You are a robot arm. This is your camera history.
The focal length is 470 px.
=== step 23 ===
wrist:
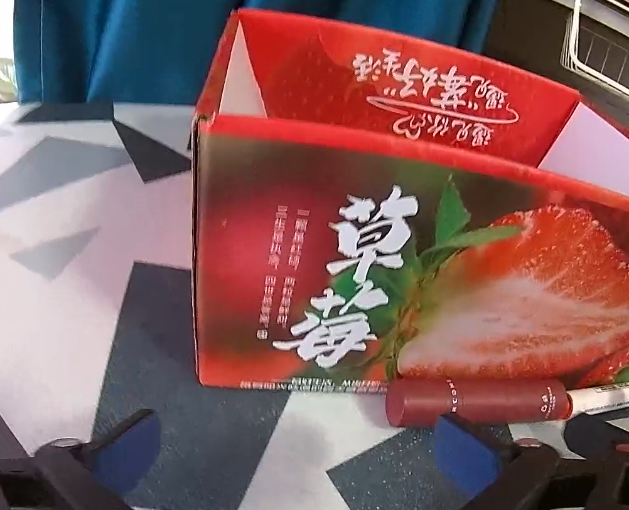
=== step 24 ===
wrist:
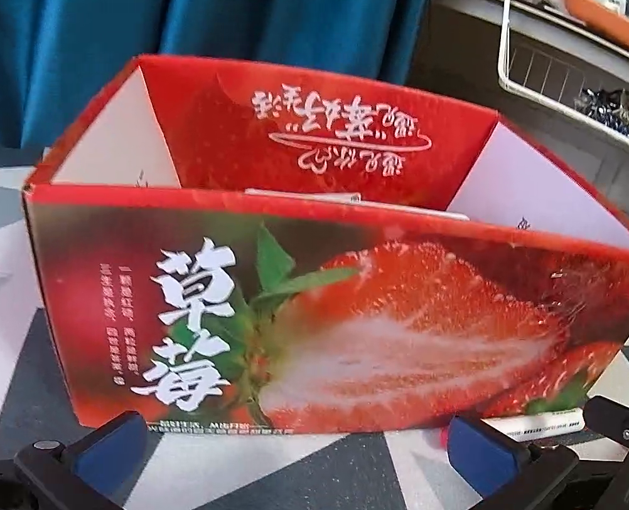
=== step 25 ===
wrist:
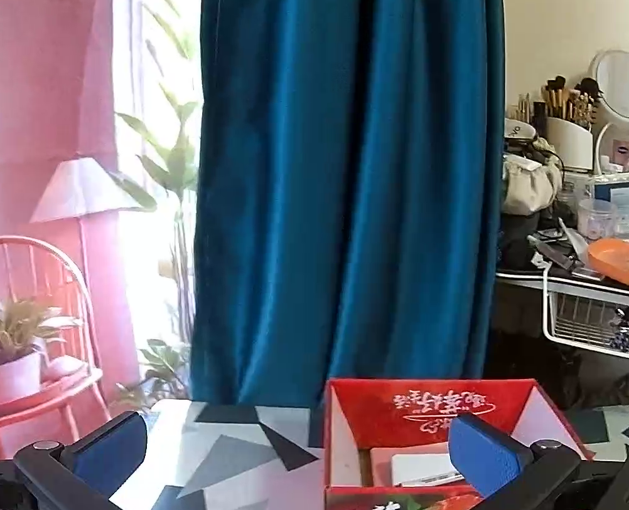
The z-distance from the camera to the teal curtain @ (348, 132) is 61 centimetres.
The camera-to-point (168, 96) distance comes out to 105 centimetres.
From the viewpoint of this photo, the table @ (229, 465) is 62 centimetres away.
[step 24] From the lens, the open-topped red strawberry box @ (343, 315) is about 18 centimetres away.
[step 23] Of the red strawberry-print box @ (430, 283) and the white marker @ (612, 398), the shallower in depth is the red strawberry-print box.
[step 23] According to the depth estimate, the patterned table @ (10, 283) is 23 centimetres from the camera.
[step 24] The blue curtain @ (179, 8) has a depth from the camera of 38 centimetres.
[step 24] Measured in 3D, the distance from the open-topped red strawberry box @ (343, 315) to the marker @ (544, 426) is 16 centimetres.
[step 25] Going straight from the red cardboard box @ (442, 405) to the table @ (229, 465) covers 32 centimetres.
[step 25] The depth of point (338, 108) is 58 centimetres.
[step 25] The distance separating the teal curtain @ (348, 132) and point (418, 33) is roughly 20 centimetres.
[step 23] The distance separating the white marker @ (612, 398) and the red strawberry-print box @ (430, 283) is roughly 16 centimetres.
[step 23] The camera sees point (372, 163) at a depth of 14 centimetres.
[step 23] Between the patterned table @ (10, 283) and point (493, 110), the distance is 38 centimetres.
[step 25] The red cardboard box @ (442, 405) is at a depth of 62 centimetres.
